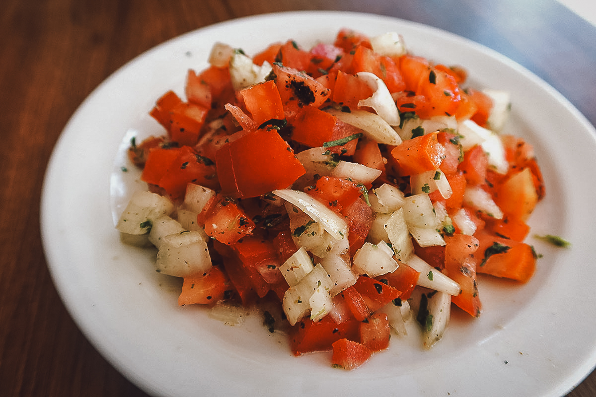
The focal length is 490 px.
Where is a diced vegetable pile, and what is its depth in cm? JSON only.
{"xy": [334, 189], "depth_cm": 14.6}
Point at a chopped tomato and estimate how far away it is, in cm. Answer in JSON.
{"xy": [257, 164], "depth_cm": 14.5}
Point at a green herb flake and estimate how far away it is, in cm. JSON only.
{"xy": [342, 140], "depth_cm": 15.8}
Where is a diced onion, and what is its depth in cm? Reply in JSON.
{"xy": [316, 212], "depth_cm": 14.1}
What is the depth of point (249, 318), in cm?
14.9
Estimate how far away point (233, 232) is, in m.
0.145
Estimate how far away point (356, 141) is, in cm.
16.0
